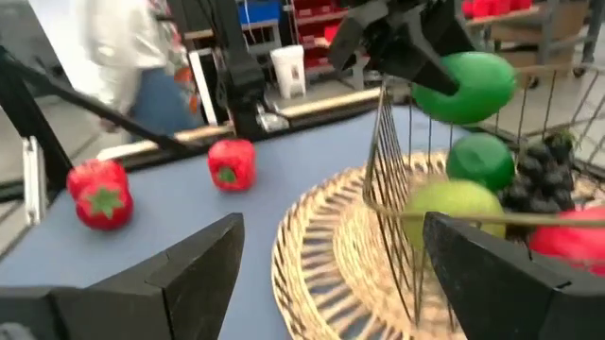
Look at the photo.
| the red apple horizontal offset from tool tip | Right by 16 centimeters |
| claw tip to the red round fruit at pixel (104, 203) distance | 39 centimeters |
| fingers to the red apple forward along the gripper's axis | 7 centimeters |
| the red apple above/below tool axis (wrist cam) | Down by 6 centimeters |
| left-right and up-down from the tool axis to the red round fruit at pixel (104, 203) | Left by 27 centimeters and down by 12 centimeters |
